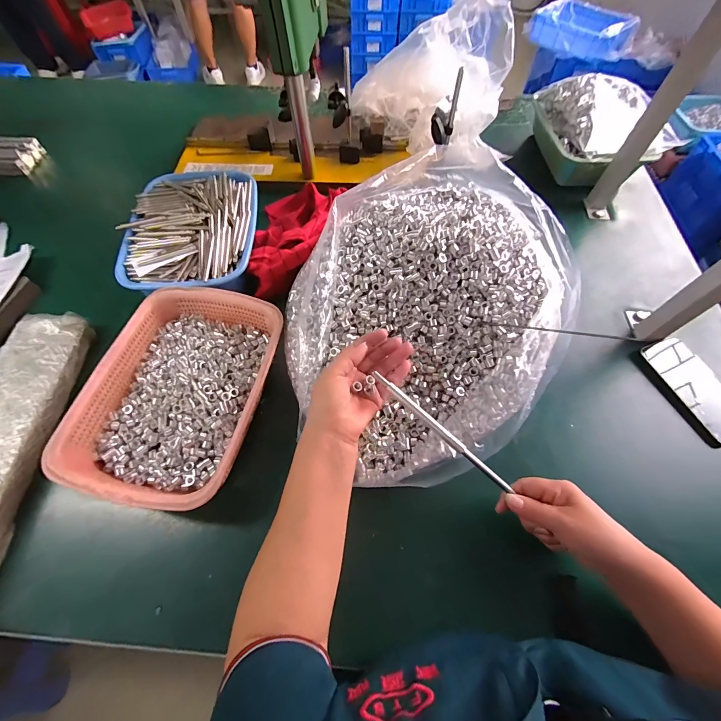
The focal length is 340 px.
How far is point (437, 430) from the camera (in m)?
0.380
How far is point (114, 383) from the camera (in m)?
0.433
